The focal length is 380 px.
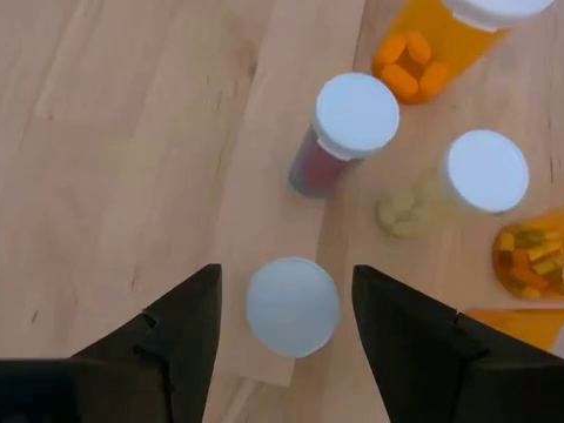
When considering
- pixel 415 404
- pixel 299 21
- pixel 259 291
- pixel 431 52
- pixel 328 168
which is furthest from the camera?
pixel 299 21

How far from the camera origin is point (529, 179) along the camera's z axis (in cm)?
19.4

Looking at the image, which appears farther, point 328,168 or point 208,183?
point 208,183

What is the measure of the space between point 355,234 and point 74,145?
0.428 ft

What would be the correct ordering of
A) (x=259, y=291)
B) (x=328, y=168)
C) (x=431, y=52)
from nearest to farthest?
(x=259, y=291)
(x=328, y=168)
(x=431, y=52)

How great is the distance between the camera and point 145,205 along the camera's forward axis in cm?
16.1

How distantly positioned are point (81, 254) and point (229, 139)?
0.081 metres

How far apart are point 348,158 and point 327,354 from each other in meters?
0.085

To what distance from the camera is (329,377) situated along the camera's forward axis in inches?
6.22

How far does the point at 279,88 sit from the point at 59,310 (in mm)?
137

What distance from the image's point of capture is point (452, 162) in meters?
0.120

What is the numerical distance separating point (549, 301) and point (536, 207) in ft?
0.151

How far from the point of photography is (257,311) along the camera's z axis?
0.100 m

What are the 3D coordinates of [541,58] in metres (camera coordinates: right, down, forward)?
(0.137, -0.081, 0.211)

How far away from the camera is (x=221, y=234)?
16.3 centimetres

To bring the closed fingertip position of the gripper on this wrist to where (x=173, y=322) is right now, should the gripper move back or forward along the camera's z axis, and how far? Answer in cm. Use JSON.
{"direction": "back", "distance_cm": 4.1}

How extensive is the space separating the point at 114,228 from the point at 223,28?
110 mm

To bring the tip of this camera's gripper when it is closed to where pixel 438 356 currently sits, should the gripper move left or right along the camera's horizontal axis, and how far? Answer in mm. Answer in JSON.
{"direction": "right", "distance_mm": 24}

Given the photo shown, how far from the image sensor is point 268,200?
0.170m

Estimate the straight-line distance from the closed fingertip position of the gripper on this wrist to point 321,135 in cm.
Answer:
4.5

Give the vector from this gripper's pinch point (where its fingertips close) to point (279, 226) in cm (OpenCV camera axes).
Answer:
(-0.4, -1.3, 5.9)

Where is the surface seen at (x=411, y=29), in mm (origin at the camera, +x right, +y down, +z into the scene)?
(53, -75, 161)

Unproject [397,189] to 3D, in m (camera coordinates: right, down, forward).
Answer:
(0.053, -0.010, 0.181)

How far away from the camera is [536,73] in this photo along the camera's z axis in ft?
0.683

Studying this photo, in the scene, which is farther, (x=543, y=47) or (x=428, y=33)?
(x=543, y=47)

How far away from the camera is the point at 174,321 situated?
6.9 cm
